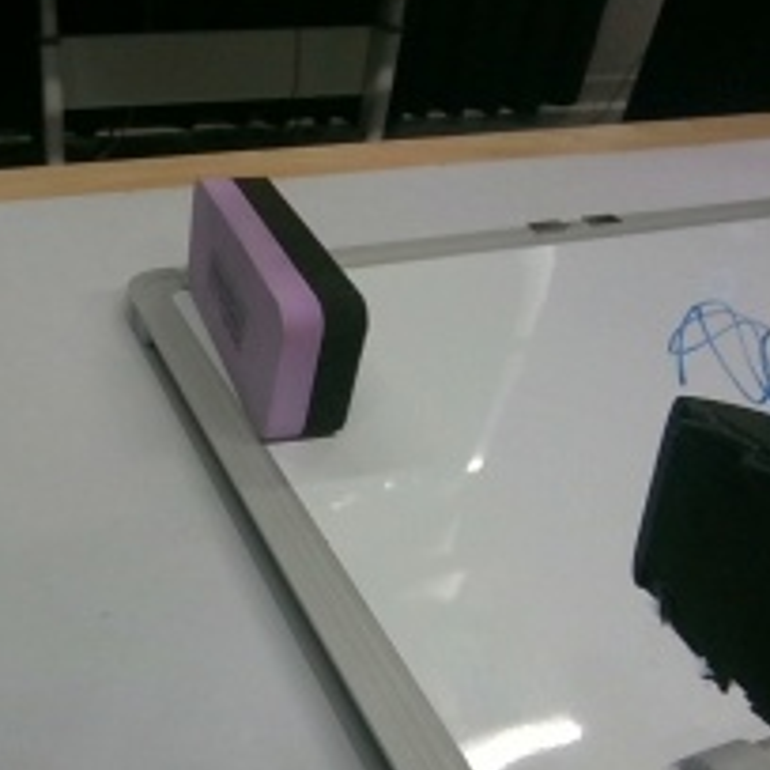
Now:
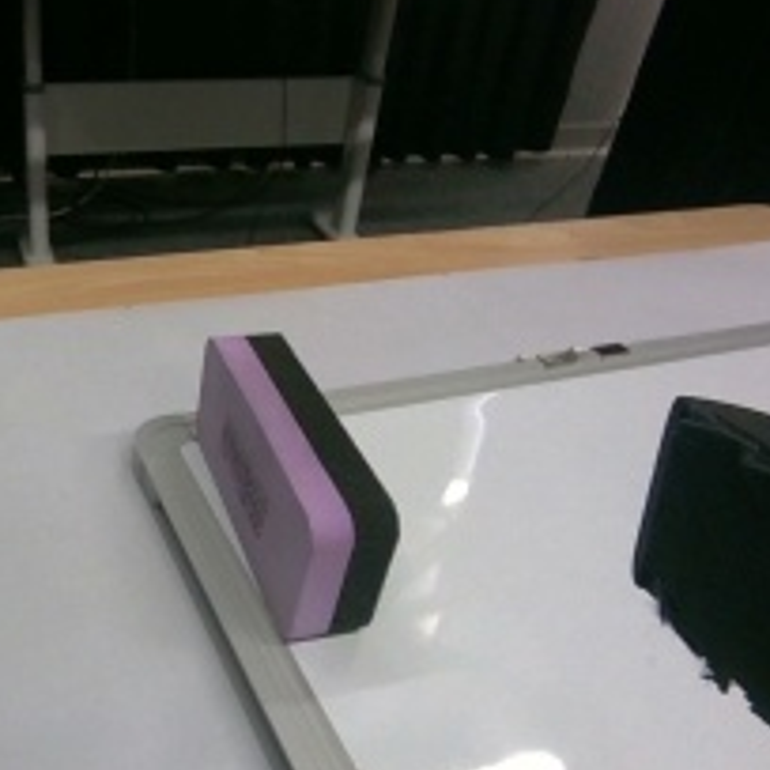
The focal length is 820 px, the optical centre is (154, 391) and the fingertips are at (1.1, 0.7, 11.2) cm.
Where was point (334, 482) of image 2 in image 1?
[307, 281]
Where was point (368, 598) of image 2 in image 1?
[340, 396]
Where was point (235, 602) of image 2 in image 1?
[219, 415]
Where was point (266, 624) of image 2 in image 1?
[245, 428]
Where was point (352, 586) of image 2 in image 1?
[325, 380]
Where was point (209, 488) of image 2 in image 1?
[197, 325]
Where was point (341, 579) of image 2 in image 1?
[313, 369]
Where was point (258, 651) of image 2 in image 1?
[237, 448]
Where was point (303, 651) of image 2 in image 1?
[280, 450]
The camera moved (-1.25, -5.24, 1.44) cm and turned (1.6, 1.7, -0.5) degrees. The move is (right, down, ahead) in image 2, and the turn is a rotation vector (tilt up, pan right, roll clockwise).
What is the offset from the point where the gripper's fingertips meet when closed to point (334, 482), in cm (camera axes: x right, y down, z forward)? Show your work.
In image 1: (307, 281)
Lens distortion: small
Without the rotation = (307, 281) rotated by (-1.6, -1.7, 0.5) degrees = (282, 306)
Disparity in y = 306 − 482 = -176 px
Pixels from centre = 306 − 391 = -85 px
Depth = (focal length × move down − pixels from centre × move ahead) / disparity = (820 × (-5.24) − (-85) × 1.44) / (-176) = (-4296.8 − (-122.4)) / (-176) = -4174.4 / (-176) = 23.7 cm
Right of the camera = (x − centre x) × depth / focal length = (334 − 154) × 23.7 / 820 = 5.2 cm
Down from the camera = (y − centre y) × depth / focal length = (482 − 391) × 23.7 / 820 = 2.6 cm
From the fingertips = (right, down, depth) − fingertips = (5.2, 2.6, 23.7) − (1.1, 0.7, 11.2) = (4.1, 1.9, 12.5) cm
Would the fingertips close on that exact spot? no
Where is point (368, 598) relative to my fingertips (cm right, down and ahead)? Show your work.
In image 1: (340, 396)
Lens distortion: small
Without the rotation = (340, 396) rotated by (-1.6, -1.7, 0.5) degrees = (315, 420)
Disparity in y = 420 − 598 = -178 px
Pixels from centre = 420 − 391 = 29 px
Depth = (focal length × move down − pixels from centre × move ahead) / disparity = (820 × (-5.24) − 29 × 1.44) / (-178) = (-4296.8 − 41.76) / (-178) = -4338.56 / (-178) = 24.4 cm
Right of the camera = (x − centre x) × depth / focal length = (368 − 154) × 24.4 / 820 = 6.4 cm
Down from the camera = (y − centre y) × depth / focal length = (598 − 391) × 24.4 / 820 = 6.2 cm
From the fingertips = (right, down, depth) − fingertips = (6.4, 6.2, 24.4) − (1.1, 0.7, 11.2) = (5.3, 5.5, 13.2) cm
Would the fingertips close on that exact spot? no
